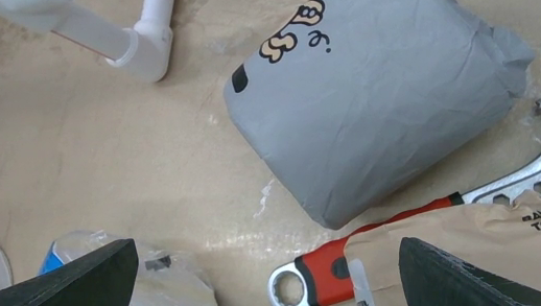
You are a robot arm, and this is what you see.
<question>Work out how far the grey roll at pixel 365,73 is from the camera's viewpoint. [centimetres]</question>
<answer>20.6</answer>
<question>Check: the surface at 194,47 nearer than 66 centimetres to camera? Yes or no?</question>
<answer>yes</answer>
<question>How far into the scene is the surface at 254,233, counting from the camera, in centimetres?</question>
<answer>32.3</answer>
<question>How much distance separates the camera from the surface at 540,14, in centimetres?</question>
<answer>26.7</answer>
